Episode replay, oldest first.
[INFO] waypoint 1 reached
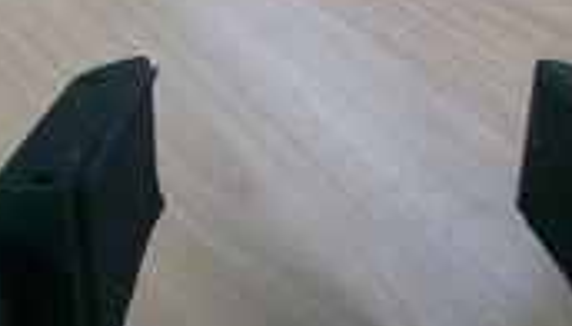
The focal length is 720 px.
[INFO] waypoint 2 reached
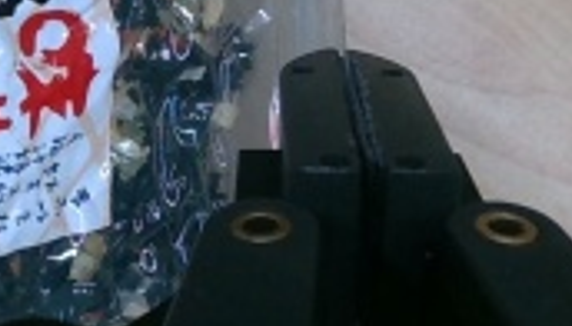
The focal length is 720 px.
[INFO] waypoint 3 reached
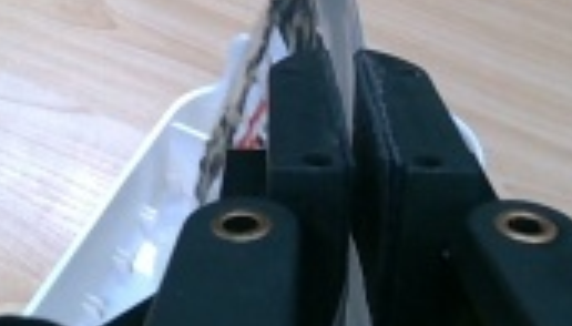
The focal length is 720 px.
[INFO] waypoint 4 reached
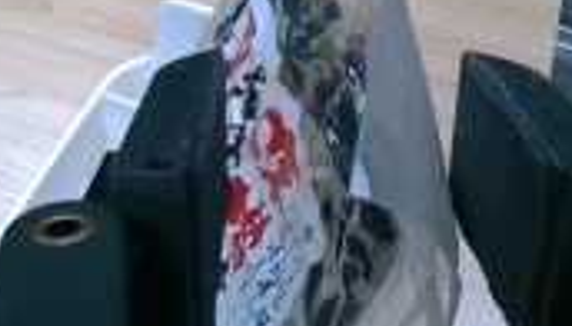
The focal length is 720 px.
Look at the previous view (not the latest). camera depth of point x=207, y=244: 72 mm
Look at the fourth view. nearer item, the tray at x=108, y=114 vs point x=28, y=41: the tray at x=108, y=114
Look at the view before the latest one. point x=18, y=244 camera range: 356 mm
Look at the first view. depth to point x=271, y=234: 148 mm
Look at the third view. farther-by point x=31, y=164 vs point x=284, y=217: 304 mm
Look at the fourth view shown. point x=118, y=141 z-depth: 344 mm
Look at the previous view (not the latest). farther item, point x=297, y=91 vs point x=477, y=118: point x=477, y=118
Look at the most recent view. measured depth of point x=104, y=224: 72 mm
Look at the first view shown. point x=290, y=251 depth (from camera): 147 mm
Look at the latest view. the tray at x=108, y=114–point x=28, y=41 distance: 110 mm
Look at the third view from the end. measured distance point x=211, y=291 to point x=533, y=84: 155 mm
